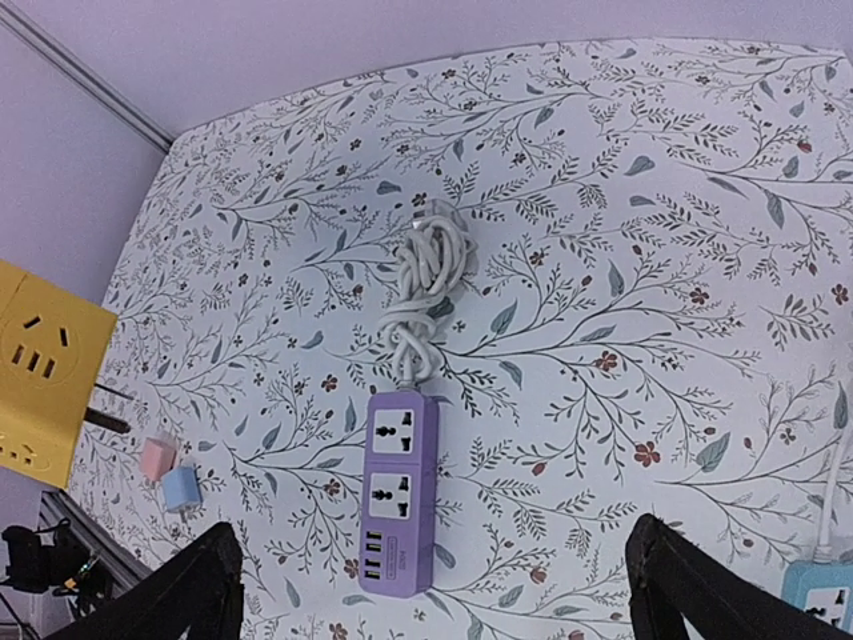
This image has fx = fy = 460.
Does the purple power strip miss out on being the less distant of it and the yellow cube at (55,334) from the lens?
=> Yes.
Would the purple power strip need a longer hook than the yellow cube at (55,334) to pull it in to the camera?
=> Yes.
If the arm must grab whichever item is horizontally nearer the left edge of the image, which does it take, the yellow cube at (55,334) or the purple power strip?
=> The yellow cube.
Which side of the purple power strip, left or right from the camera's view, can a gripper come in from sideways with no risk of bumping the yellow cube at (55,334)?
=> Right.
